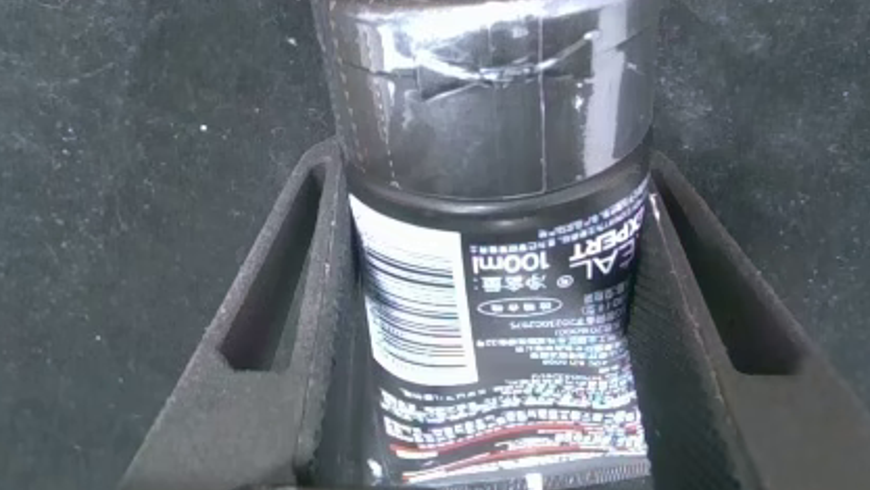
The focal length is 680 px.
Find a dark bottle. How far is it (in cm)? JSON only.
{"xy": [485, 7], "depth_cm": 7.7}
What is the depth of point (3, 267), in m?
0.136
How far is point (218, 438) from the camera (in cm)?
6.8
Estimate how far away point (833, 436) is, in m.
0.066
